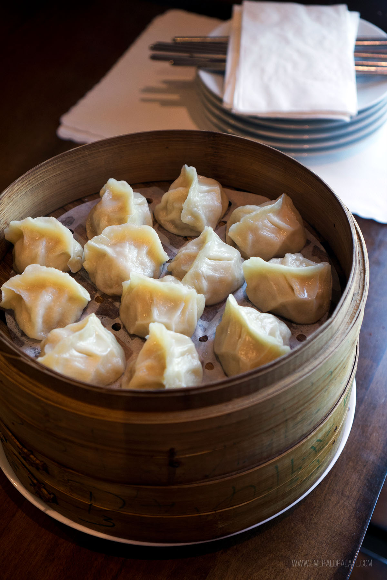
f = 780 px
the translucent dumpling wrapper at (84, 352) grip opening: 0.056 metres
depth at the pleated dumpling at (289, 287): 0.541 metres
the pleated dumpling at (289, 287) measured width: 0.061 metres
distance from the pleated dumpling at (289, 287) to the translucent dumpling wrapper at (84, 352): 0.149 metres
